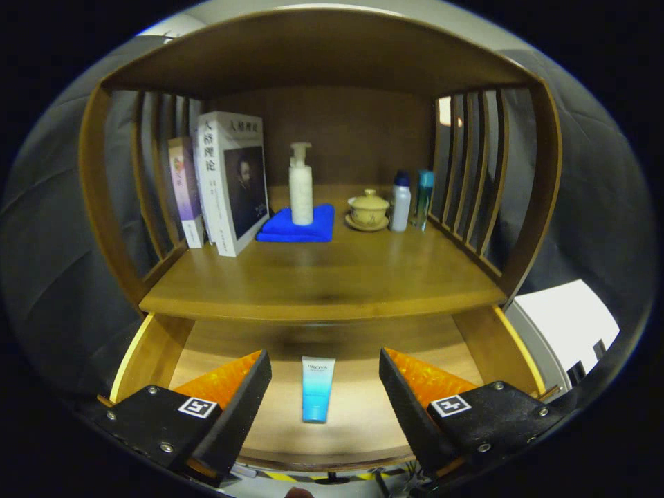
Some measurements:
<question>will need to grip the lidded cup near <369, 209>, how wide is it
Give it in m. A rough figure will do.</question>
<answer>I'd say 0.07 meters.</answer>
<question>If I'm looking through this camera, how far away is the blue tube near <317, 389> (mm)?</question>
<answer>It's about 256 millimeters away.</answer>
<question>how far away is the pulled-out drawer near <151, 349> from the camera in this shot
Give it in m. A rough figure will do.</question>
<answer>Around 0.22 meters.</answer>
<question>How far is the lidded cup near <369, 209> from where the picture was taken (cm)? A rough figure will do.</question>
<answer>Approximately 40 centimeters.</answer>
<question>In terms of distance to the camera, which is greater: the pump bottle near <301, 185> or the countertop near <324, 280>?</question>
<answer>The pump bottle, by depth.</answer>
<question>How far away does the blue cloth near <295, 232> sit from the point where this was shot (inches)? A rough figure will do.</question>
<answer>16 inches.</answer>
